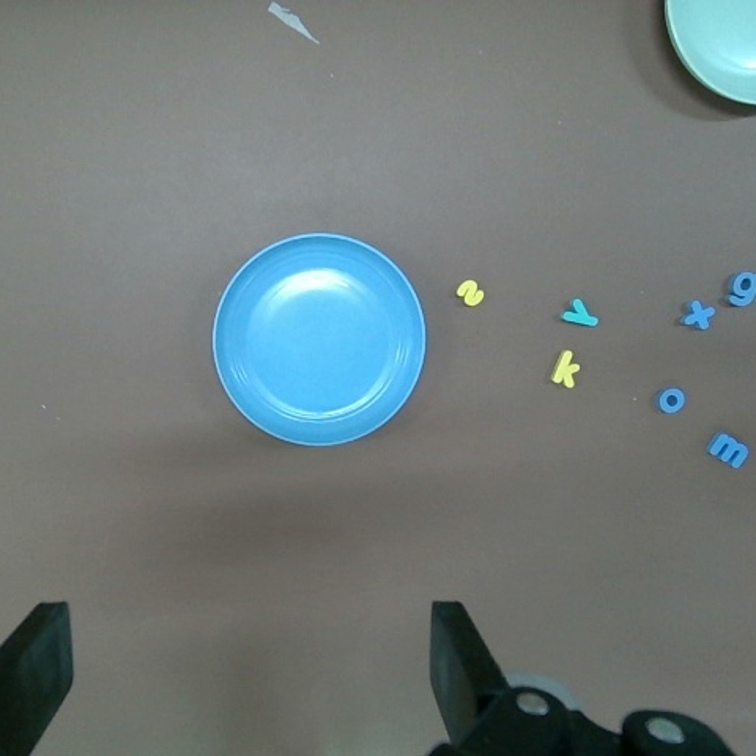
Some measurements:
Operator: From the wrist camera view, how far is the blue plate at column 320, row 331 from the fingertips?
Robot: ~17.0 in
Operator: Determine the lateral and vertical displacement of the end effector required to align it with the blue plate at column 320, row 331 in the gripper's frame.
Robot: 1.5 in right; 3.0 in up
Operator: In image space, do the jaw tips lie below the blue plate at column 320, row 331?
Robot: yes
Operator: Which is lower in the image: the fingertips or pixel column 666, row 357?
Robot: the fingertips
